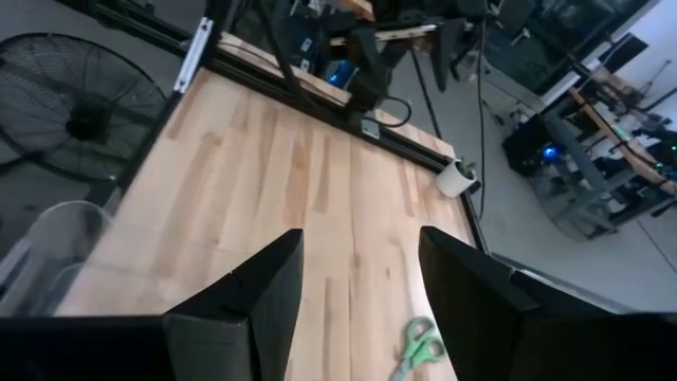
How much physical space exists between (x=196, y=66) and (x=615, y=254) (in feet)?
13.440

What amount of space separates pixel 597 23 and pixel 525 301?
5.739m

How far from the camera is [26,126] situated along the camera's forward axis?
43.61 inches

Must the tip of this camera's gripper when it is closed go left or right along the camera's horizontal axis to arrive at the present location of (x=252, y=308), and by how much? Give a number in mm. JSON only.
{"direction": "left", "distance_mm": 26}

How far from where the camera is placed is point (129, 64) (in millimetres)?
1044

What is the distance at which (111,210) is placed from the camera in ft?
1.446

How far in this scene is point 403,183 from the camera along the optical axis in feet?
2.769

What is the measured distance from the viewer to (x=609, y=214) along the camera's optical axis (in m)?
3.255

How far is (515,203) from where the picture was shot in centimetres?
296.2

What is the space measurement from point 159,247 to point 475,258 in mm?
468

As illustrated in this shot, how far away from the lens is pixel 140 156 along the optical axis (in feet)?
1.735

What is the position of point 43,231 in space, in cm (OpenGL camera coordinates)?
(-27.7, -4.1, -32.3)

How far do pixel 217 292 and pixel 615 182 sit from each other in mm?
3700

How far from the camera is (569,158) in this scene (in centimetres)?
323.5

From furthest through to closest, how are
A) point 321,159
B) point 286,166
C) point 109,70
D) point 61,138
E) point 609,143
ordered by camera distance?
1. point 609,143
2. point 61,138
3. point 109,70
4. point 321,159
5. point 286,166

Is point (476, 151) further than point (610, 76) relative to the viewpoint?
No

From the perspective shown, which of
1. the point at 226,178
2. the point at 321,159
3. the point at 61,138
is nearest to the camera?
the point at 226,178

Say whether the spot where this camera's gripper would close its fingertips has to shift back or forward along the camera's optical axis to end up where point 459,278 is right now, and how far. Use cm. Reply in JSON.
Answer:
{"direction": "back", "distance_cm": 3.0}

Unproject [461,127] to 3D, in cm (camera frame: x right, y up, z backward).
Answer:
(124.8, 60.6, -343.0)

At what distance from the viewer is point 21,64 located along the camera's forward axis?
0.985 meters

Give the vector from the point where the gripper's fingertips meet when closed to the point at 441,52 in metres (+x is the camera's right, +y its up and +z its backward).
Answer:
(0.107, 0.171, -0.276)

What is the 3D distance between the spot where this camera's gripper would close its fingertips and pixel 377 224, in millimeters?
600

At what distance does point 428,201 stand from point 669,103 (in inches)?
172.01

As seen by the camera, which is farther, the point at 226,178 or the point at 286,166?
the point at 286,166

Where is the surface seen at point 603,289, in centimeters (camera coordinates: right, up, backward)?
(217.1, -82.2, -277.1)

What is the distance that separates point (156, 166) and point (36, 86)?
0.850 metres

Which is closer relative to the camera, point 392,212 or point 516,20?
point 392,212
